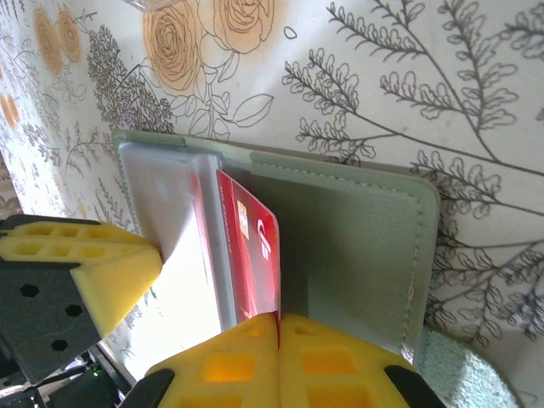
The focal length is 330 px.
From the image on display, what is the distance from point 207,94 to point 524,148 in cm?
9.7

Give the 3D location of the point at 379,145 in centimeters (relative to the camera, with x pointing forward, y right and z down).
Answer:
(8.2, 2.6, -1.4)

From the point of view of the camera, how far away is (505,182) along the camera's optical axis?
0.216 feet

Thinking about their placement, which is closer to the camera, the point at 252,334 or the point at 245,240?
the point at 252,334

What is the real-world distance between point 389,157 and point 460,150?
0.62 inches

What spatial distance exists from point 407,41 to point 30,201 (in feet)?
1.733

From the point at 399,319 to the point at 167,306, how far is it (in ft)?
0.476

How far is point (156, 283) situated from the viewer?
18.7 cm

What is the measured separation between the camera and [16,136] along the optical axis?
0.377m

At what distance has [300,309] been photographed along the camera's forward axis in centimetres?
11.6

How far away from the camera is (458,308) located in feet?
0.266

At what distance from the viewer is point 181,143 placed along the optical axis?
0.461 feet

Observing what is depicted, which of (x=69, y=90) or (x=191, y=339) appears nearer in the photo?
(x=191, y=339)

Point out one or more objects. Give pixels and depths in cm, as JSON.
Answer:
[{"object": "red credit card", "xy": [253, 246], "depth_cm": 11.0}, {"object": "grey-green card holder", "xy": [357, 246], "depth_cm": 9.1}]

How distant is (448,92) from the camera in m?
0.068

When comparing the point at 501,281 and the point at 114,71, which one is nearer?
the point at 501,281

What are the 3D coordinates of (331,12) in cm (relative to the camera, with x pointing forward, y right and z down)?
(7.9, 1.4, -4.6)

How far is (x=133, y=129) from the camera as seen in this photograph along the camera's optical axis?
0.169m
